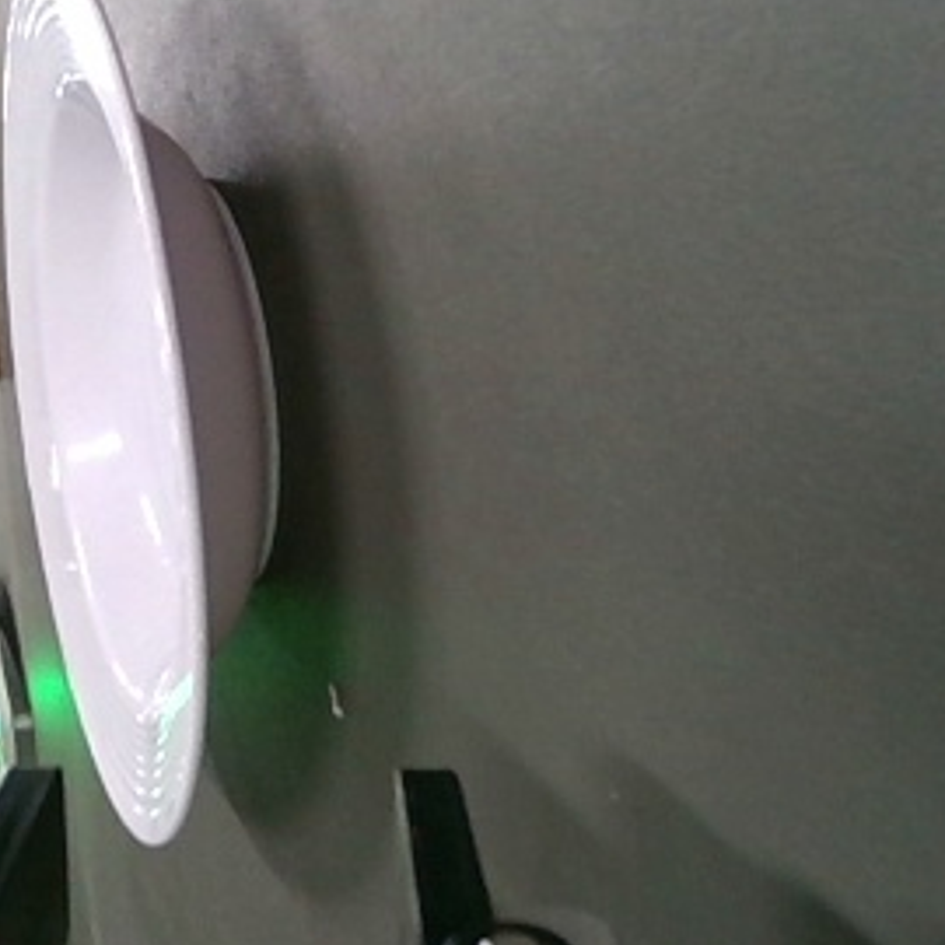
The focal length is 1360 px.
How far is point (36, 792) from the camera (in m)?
0.16
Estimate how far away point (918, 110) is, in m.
0.12
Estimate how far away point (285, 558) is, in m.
0.31
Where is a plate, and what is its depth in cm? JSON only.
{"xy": [117, 414], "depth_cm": 39.4}
